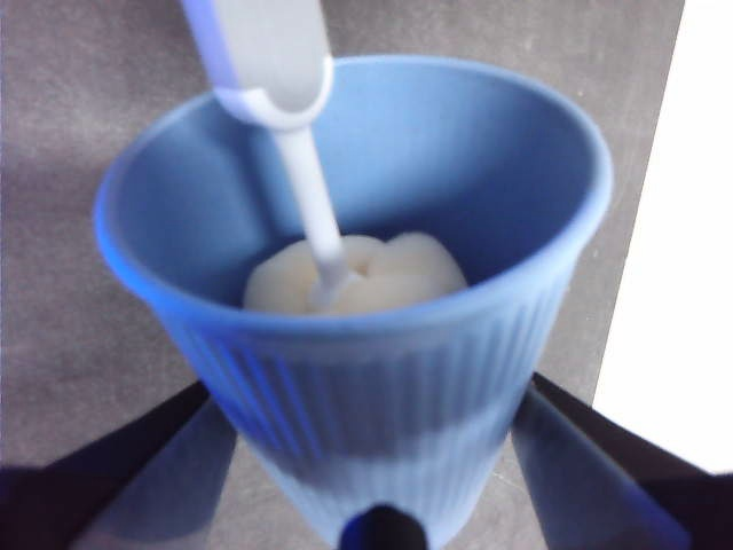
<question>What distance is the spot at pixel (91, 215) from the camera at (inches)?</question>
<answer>7.1 inches, roughly.</answer>
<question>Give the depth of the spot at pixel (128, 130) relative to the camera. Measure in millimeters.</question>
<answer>It's about 182 millimeters away.</answer>
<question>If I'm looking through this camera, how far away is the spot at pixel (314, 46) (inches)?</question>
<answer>Roughly 3.3 inches.</answer>
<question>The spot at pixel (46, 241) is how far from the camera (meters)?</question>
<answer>0.172 meters from the camera.</answer>
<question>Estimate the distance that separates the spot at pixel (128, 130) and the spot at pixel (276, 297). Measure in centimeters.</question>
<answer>Just about 10.7 centimeters.</answer>
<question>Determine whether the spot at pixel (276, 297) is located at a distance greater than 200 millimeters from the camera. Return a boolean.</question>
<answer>false</answer>
